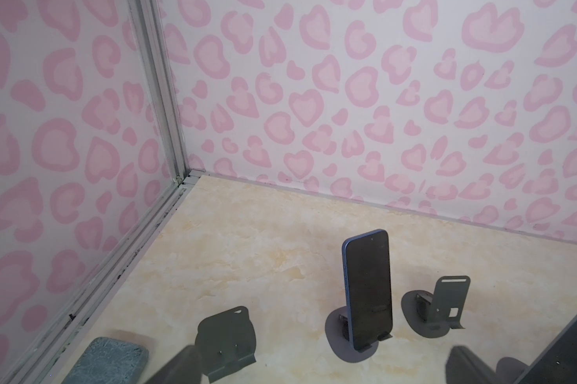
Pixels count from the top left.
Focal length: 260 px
Q1. In a swap of the phone located at (368, 289) and the grey block located at (98, 383), is the grey block located at (98, 383)'s trip across the image toward the left or right?
A1. right

Q2. If a divider is placed between the grey block located at (98, 383) and the phone located at (368, 289), on which side of it in the image does the grey block located at (98, 383) end up, right or left?
A2. left

